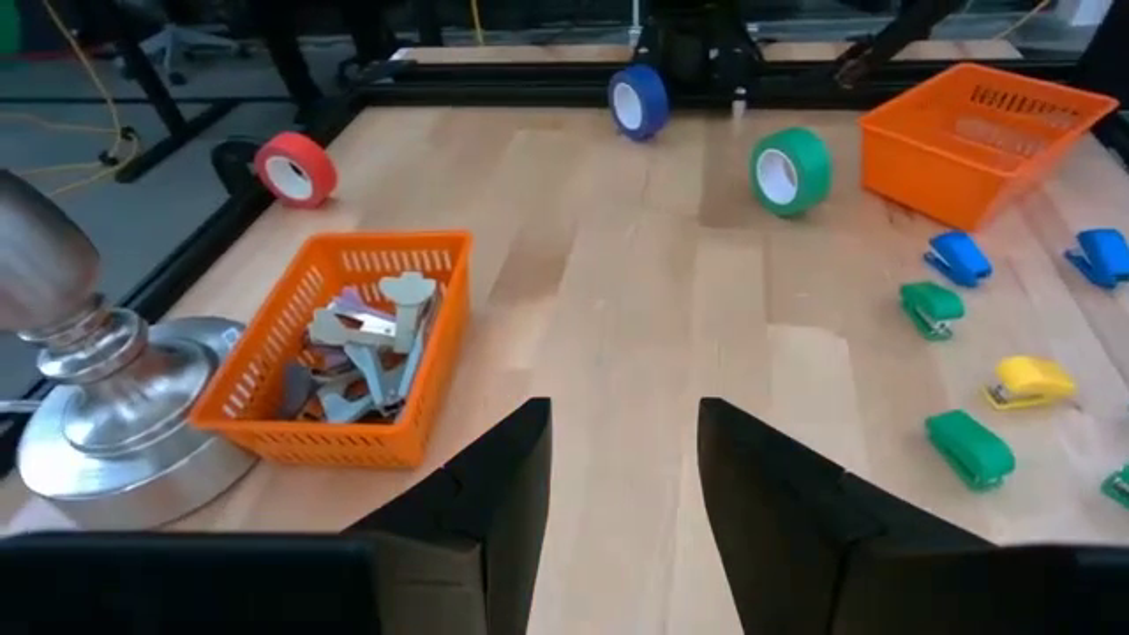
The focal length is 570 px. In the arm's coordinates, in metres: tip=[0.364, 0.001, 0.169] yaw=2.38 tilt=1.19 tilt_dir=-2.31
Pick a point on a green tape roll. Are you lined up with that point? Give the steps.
Green tape roll: pixel (789, 161)
Going straight down, the gripper lands: below the image
Offset right in the image ≈ 0.141 m
Offset up in the image ≈ 0.318 m
Image right, in the arm's axes = (cos(yaw), sin(yaw)) = (cos(2.38), sin(2.38)) = (-0.724, 0.690)
Image up, in the arm's axes = (-sin(yaw), cos(yaw)) = (-0.690, -0.724)
Move = offset right * image right + offset up * image up = 0.141 * (-0.724, 0.690) + 0.318 * (-0.690, -0.724) = (-0.322, -0.133) m
Goal = tip + move = (0.364, 0.001) + (-0.322, -0.133) = (0.042, -0.132) m
Distance to move = sqrt((-0.322)^2 + (-0.133)^2) = 0.348 m
Lined up (within 0.02 m)? 0.348 >= 0.02, so no
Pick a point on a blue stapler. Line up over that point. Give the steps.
Blue stapler: pixel (958, 258)
Going straight down, the gripper lands: below the image
Offset right in the image ≈ 0.234 m
Offset up in the image ≈ 0.236 m
Image right, in the arm's axes = (cos(yaw), sin(yaw)) = (cos(2.38), sin(2.38)) = (-0.724, 0.690)
Image up, in the arm's axes = (-sin(yaw), cos(yaw)) = (-0.690, -0.724)
Move = offset right * image right + offset up * image up = 0.234 * (-0.724, 0.690) + 0.236 * (-0.690, -0.724) = (-0.332, -0.009) m
Goal = tip + move = (0.364, 0.001) + (-0.332, -0.009) = (0.032, -0.008) m
Distance to move = sqrt((-0.332)^2 + (-0.009)^2) = 0.332 m
Lined up before moving (within 0.02 m)? 0.332 >= 0.02, so no
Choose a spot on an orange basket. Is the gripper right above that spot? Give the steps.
Orange basket: pixel (343, 261)
Going straight down, the gripper lands: below the image
Offset right in the image ≈ -0.171 m
Offset up in the image ≈ 0.242 m
Image right, in the arm's axes = (cos(yaw), sin(yaw)) = (cos(2.38), sin(2.38)) = (-0.724, 0.690)
Image up, in the arm's axes = (-sin(yaw), cos(yaw)) = (-0.690, -0.724)
Move = offset right * image right + offset up * image up = -0.171 * (-0.724, 0.690) + 0.242 * (-0.690, -0.724) = (-0.043, -0.293) m
Goal = tip + move = (0.364, 0.001) + (-0.043, -0.293) = (0.321, -0.292) m
Distance to move = sqrt((-0.043)^2 + (-0.293)^2) = 0.296 m
Lined up (within 0.02 m)? 0.296 >= 0.02, so no
